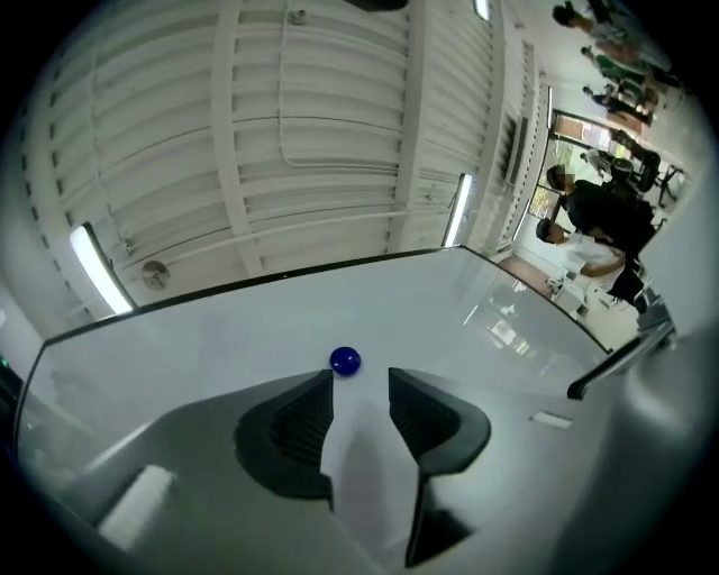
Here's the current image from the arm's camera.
Please tell me the depth of pixel (501, 273) as seen from the camera. No need to be exact.
0.4 meters.
Pixel (420, 155) — depth? No need to be exact.
1.3 meters.
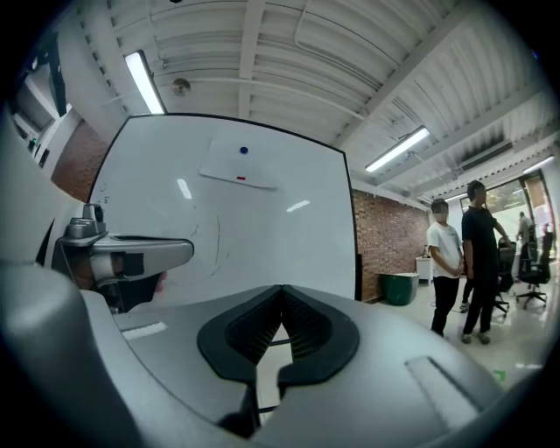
Please tell me the depth of pixel (170, 218) as seen from the camera. No need to be exact.
0.3 meters.
Pixel (375, 227) — depth? No need to be exact.
2.6 meters.
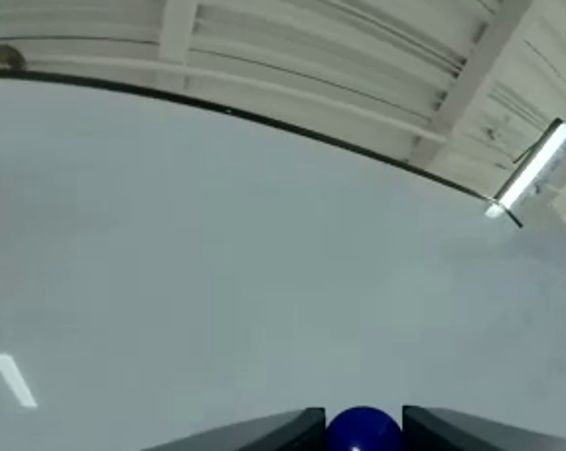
Please tell me the depth of pixel (413, 71) as seen from the camera. No need to be exact.
1.5 meters.
Pixel (375, 93) — depth? No need to be exact.
1.5 meters.
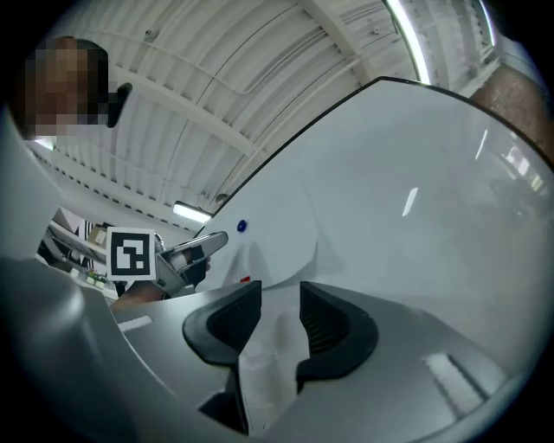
Please tell me the depth of pixel (330, 118) as seen from the camera. No need to be exact.
0.3 meters.
Pixel (220, 104) — depth? No need to be exact.
1.0 meters.
